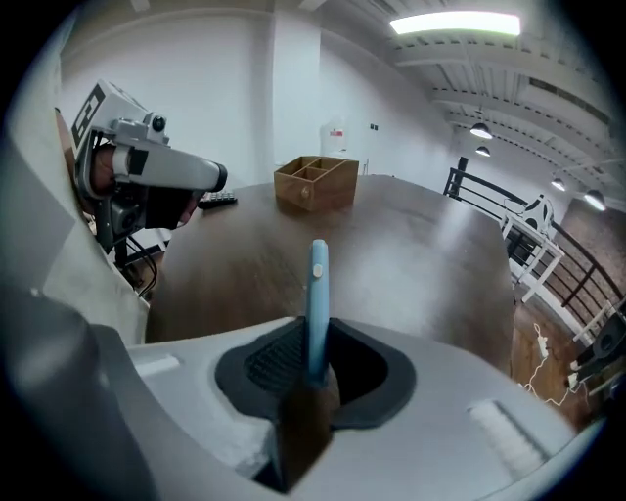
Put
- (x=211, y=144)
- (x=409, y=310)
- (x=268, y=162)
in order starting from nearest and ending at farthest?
1. (x=409, y=310)
2. (x=211, y=144)
3. (x=268, y=162)

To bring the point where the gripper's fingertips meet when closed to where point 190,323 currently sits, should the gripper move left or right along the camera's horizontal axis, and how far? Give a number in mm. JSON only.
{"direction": "left", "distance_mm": 118}

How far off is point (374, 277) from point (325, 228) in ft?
0.430

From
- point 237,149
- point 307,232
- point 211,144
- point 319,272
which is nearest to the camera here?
point 319,272

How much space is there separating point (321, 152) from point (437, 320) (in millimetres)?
2115

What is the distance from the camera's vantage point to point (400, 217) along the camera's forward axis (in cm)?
33.4

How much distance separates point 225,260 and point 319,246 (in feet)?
0.496

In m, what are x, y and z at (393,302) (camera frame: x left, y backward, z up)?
(-0.088, -0.146, -0.062)

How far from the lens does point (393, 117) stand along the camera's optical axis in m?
1.922

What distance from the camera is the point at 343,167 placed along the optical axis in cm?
31.9

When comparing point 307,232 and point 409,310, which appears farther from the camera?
point 307,232

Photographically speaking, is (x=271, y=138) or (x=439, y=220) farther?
(x=271, y=138)

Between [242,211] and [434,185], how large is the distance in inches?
221.19

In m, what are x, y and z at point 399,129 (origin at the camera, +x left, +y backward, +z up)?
(-1.595, -2.110, 2.201)

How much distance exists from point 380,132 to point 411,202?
8.108 ft

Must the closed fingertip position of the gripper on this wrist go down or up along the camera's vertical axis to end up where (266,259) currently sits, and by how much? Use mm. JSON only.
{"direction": "up", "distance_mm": 35}

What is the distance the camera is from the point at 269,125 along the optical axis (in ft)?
3.988

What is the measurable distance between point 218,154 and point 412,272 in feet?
6.009

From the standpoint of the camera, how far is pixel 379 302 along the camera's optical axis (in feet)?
0.483

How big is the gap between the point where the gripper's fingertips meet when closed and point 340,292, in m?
0.063

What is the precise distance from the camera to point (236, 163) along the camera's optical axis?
137.7cm

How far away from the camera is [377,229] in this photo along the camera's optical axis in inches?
10.94

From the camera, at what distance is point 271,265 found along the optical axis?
0.618 feet

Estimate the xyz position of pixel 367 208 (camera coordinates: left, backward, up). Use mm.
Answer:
(-136, -363, 98)

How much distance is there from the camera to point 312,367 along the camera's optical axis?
88 mm

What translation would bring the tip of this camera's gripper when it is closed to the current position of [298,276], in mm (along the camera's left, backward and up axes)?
(12, -69, 17)

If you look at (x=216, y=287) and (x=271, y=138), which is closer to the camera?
(x=216, y=287)
